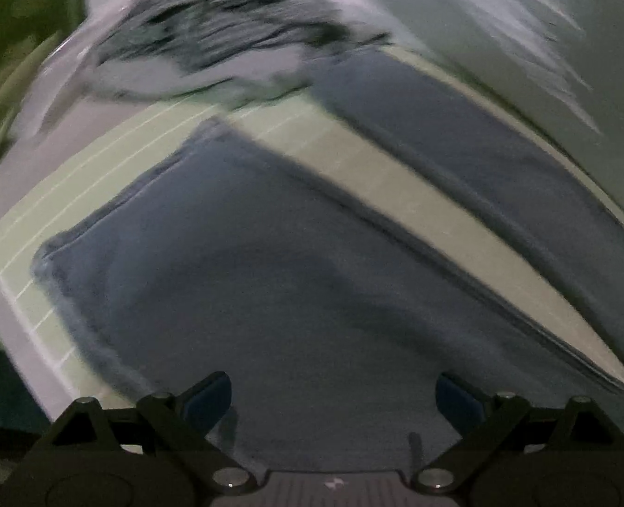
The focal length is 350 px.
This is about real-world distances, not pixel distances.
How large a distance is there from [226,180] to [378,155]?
145mm

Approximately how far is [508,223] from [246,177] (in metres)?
0.25

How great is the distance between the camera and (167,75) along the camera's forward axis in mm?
327

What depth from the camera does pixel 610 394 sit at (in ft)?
0.66

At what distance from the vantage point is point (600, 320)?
249mm

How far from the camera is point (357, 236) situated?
10.09 inches

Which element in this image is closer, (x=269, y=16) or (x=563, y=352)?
(x=563, y=352)

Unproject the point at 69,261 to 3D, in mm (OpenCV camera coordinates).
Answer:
(-178, 0, 205)

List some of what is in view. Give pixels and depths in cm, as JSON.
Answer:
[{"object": "dark-and-white patterned garment", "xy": [204, 36], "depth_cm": 30.7}]

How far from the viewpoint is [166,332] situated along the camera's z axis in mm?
195

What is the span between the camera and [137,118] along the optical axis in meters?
0.31

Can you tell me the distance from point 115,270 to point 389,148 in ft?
0.88

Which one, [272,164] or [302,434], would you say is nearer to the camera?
[302,434]

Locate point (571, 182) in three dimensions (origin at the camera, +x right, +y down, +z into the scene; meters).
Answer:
(0.361, -0.112, 0.376)

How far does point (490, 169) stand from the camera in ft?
1.12

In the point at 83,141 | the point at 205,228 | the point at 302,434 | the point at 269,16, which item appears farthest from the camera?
the point at 269,16

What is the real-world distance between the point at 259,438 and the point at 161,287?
0.11 metres

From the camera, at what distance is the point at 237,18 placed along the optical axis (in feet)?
1.07
